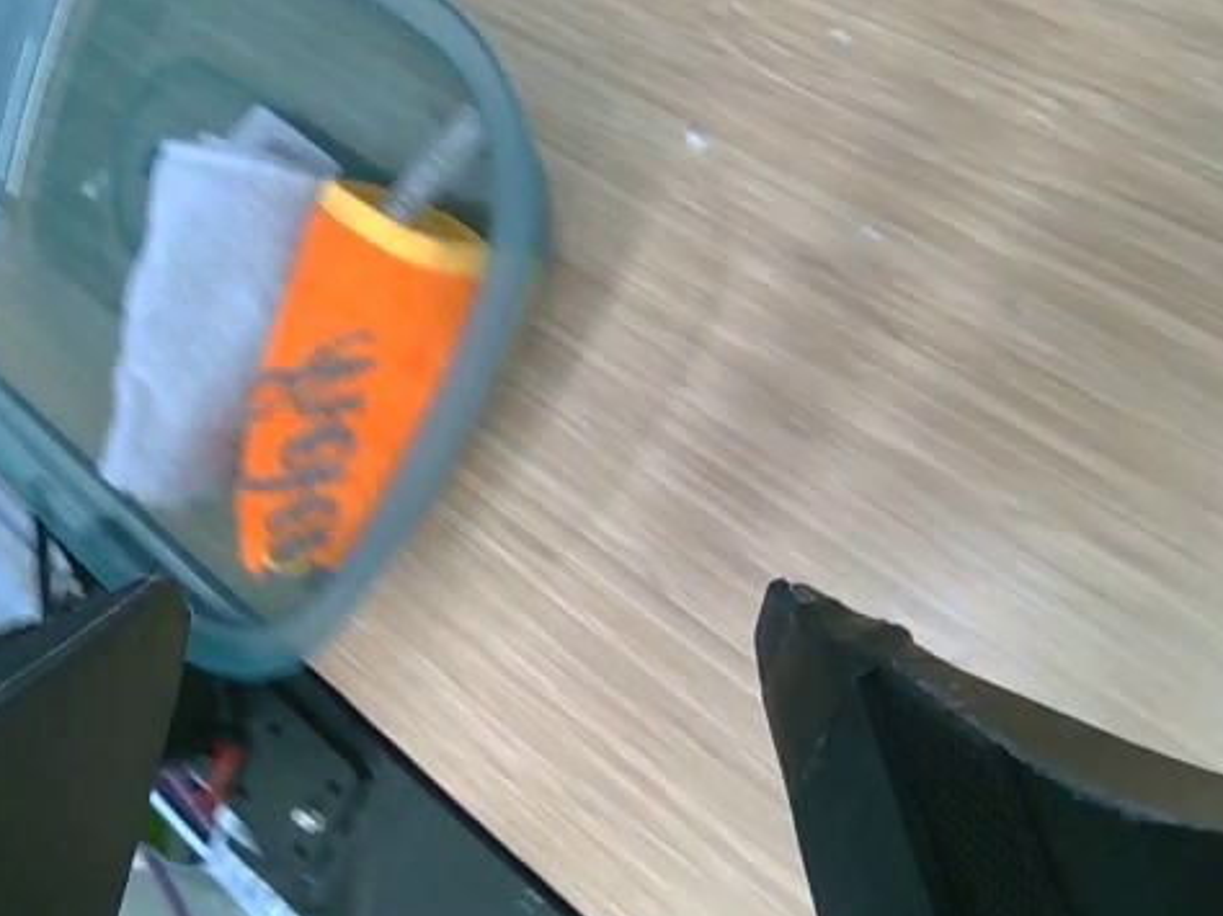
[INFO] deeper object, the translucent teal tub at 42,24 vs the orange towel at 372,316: translucent teal tub
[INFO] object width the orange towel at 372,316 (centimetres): 5.9
